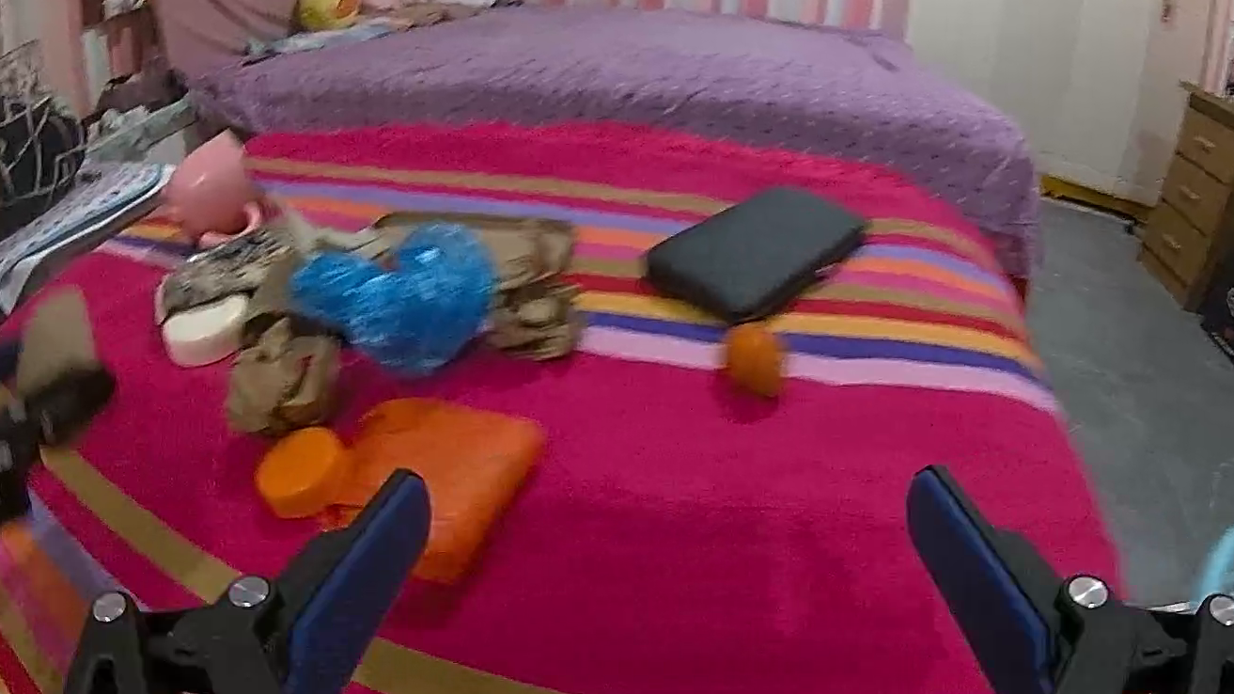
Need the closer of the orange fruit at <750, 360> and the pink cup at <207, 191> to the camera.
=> The closer one is the orange fruit.
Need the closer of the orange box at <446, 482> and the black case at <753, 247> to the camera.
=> The closer one is the orange box.
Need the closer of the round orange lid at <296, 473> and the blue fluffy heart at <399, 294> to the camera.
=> The closer one is the round orange lid.
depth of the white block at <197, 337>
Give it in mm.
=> Roughly 239 millimeters from the viewpoint.
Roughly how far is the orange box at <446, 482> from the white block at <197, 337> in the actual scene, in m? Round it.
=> About 0.20 meters apart.
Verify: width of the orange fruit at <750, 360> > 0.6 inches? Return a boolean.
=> True
